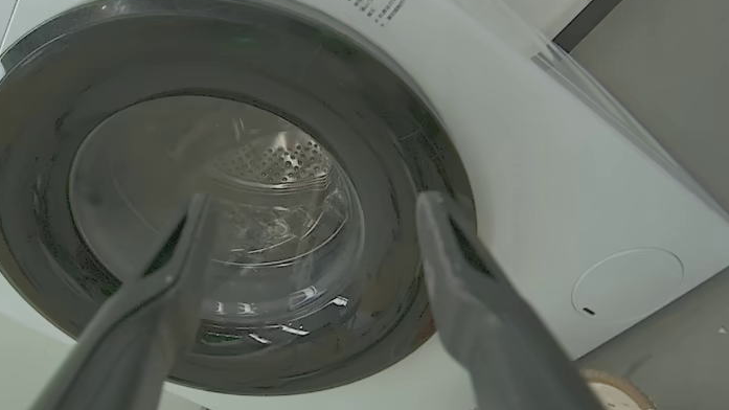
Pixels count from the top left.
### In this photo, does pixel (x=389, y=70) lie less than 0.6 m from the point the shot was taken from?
Yes.

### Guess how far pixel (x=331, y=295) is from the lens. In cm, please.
I'd say 59.2 cm.

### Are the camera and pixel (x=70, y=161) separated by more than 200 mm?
Yes.

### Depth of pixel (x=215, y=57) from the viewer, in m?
About 0.371 m from the camera.

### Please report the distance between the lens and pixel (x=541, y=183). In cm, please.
49.6 cm or so.

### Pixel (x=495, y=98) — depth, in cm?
I'd say 44.0 cm.

